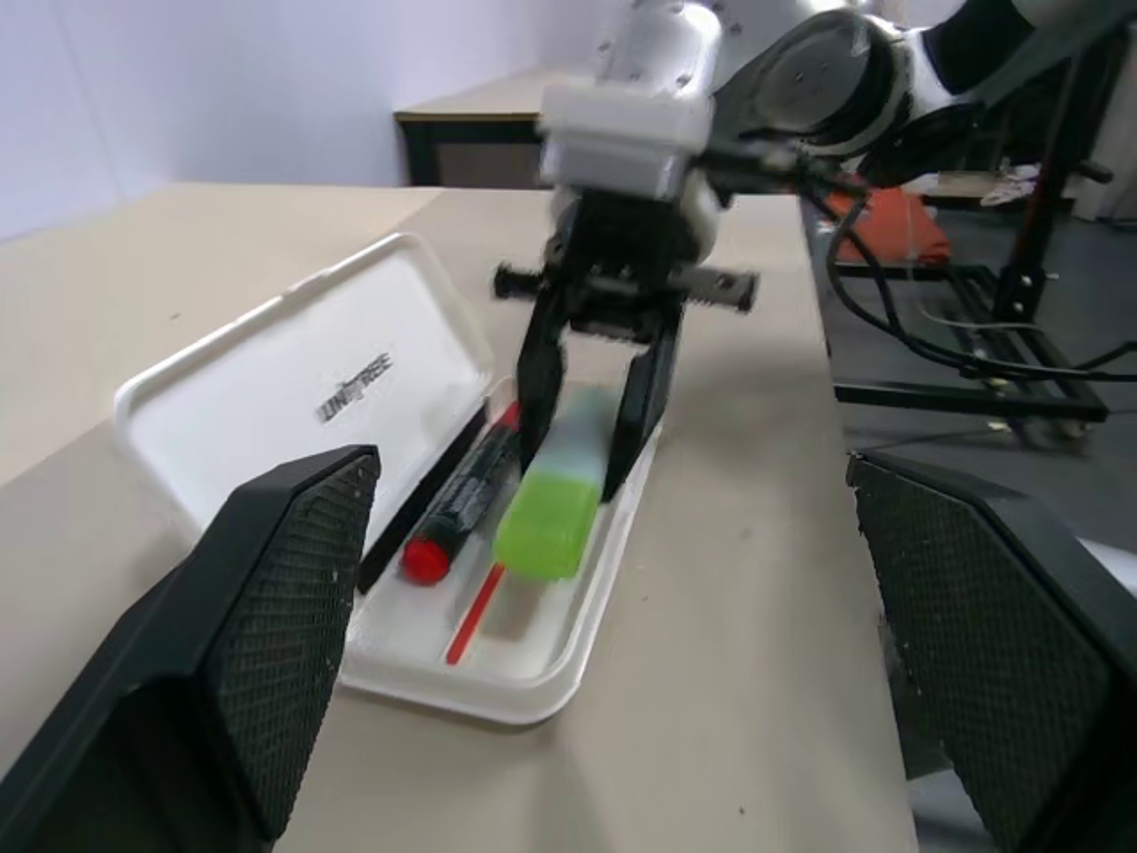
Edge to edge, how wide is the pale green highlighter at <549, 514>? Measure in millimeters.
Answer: 27 mm.
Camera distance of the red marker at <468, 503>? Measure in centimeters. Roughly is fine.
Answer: 27 cm.
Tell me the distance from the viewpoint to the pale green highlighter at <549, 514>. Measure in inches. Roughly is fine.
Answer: 9 in.
